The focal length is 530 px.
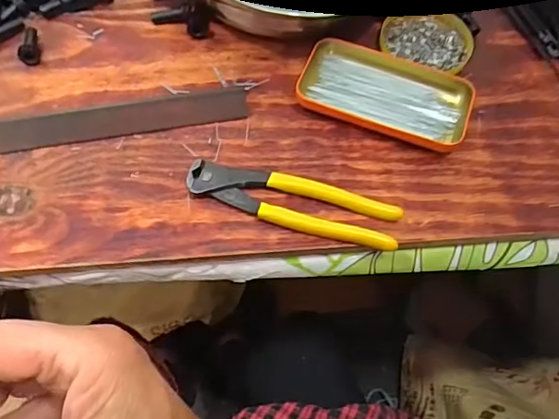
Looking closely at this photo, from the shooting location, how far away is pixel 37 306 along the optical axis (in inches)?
45.65

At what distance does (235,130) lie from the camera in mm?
447

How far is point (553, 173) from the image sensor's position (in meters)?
0.443

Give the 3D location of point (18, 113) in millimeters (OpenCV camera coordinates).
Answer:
(-218, -80, 442)

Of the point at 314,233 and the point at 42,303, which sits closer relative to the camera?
the point at 314,233

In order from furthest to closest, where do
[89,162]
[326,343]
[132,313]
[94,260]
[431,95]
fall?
[132,313], [326,343], [431,95], [89,162], [94,260]

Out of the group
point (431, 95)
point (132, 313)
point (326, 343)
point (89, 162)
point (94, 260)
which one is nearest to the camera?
point (94, 260)

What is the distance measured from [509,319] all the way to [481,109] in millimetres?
825

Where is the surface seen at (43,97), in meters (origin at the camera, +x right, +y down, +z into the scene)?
(-0.203, -0.097, 0.455)

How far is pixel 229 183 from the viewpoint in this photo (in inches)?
16.06

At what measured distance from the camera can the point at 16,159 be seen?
1.394ft

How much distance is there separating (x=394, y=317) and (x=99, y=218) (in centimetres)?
84.0

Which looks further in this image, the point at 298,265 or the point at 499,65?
the point at 499,65

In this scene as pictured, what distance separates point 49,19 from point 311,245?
33.1cm

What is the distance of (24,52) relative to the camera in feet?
1.535

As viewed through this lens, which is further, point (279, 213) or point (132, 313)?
point (132, 313)

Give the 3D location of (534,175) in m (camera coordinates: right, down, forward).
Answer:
(0.213, -0.028, 0.442)

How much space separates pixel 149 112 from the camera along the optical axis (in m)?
0.451

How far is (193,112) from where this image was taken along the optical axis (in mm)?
453

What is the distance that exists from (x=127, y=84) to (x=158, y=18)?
78mm

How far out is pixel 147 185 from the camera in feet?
1.378

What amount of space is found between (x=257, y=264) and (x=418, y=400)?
28.37 inches

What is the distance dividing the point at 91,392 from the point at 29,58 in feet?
1.234
